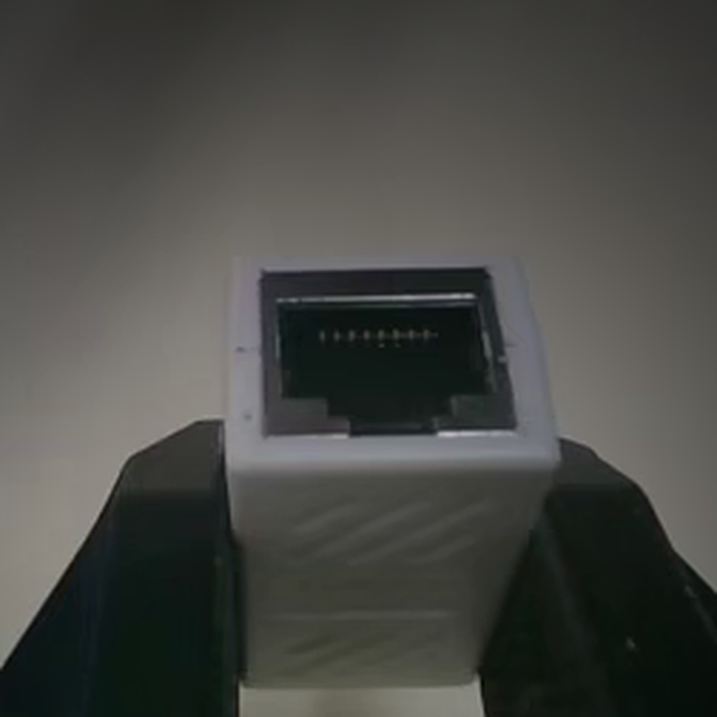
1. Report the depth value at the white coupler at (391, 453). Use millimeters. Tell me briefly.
The depth is 72 mm.
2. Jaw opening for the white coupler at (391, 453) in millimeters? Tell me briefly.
Roughly 21 mm.
